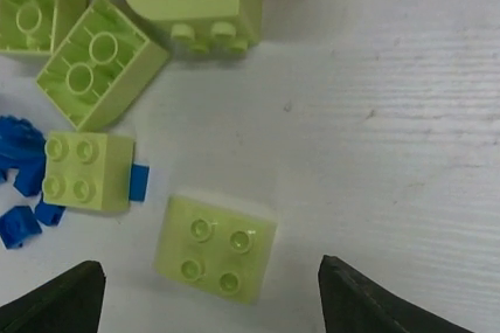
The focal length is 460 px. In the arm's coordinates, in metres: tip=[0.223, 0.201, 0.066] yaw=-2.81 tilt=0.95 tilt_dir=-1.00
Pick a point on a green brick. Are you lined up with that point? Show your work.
Green brick: at (215, 249)
Going straight down, the gripper lands at: (235, 262)
Error right in the image ≈ -0.008 m
Error up in the image ≈ 0.005 m
Image right, in the arm's axes = (cos(yaw), sin(yaw)) = (cos(-2.81), sin(-2.81)) = (-0.946, -0.326)
Image up, in the arm's axes = (-sin(yaw), cos(yaw)) = (0.326, -0.946)
Move = error right × image right + error up × image up = -0.008 × (-0.946, -0.326) + 0.005 × (0.326, -0.946) = (0.009, -0.002) m
New position = tip + move = (0.223, 0.201) + (0.009, -0.002) = (0.232, 0.199) m
Distance to move = √(0.009² + (-0.002)²) = 0.009 m
Lined up (within 0.02 m)? 0.009 < 0.02, so yes
